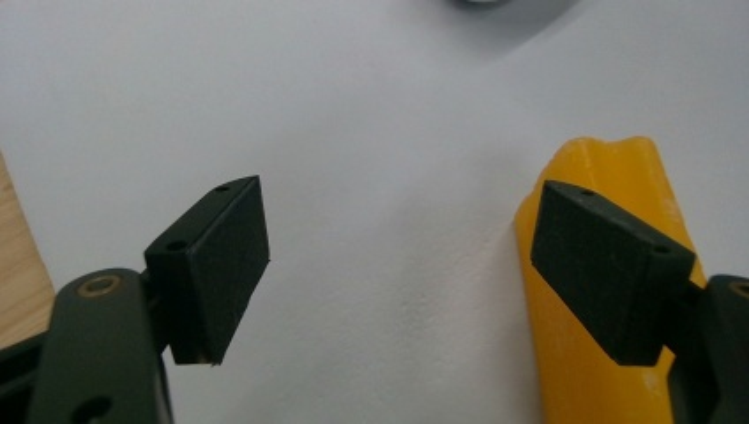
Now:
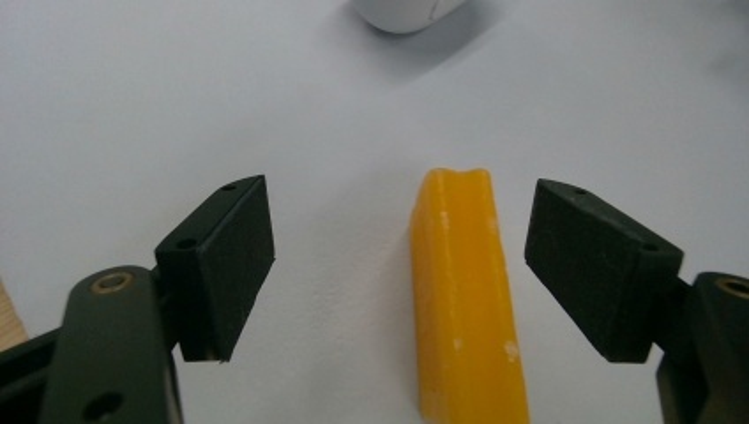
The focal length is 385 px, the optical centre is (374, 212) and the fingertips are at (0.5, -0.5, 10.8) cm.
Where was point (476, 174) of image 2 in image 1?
[634, 143]
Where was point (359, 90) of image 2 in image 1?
[443, 68]
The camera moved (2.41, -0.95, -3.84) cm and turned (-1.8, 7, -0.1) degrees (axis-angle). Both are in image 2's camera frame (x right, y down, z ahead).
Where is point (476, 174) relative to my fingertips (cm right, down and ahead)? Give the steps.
In image 1: (634, 143)
Lens distortion: small
Corrected for the turn = (634, 143) rotated by (1.8, -7, 0.1) degrees = (572, 136)
Shift in x = 572 - 476 = 96 px
Pixels from centre = 572 - 374 = 198 px
Depth = (focal length * move right - pixels from centre * move ahead) / shift = (385 * 2.41 - 198 * (-3.84)) / 96 = (927.85 - (-760.32)) / 96 = 1688.17 / 96 = 17.6 cm
Right of the camera = (x - centre x) * depth / focal length = (476 - 374) * 17.6 / 385 = 4.7 cm
Down from the camera = (y - centre y) * depth / focal length = (174 - 212) * 17.6 / 385 = -1.7 cm
Offset = (right, down, depth) - fingertips = (4.7, -1.7, 17.6) - (0.5, -0.5, 10.8) = (4.2, -1.2, 6.8) cm
Is that point where the fingertips would close? no
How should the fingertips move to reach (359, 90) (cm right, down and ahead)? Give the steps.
In image 1: (443, 68)
Lens distortion: small
Corrected for the turn = (443, 68) rotated by (1.8, -7, 0.1) degrees = (396, 56)
Shift in x = 396 - 359 = 37 px
Pixels from centre = 396 - 374 = 22 px
Depth = (focal length * move right - pixels from centre * move ahead) / shift = (385 * 2.41 - 22 * (-3.84)) / 37 = (927.85 - (-84.48)) / 37 = 1012.33 / 37 = 27.4 cm
Right of the camera = (x - centre x) * depth / focal length = (359 - 374) * 27.4 / 385 = -1.1 cm
Down from the camera = (y - centre y) * depth / focal length = (90 - 212) * 27.4 / 385 = -8.7 cm
Offset = (right, down, depth) - fingertips = (-1.1, -8.7, 27.4) - (0.5, -0.5, 10.8) = (-1.6, -8.2, 16.6) cm
Is that point where the fingertips would close? no
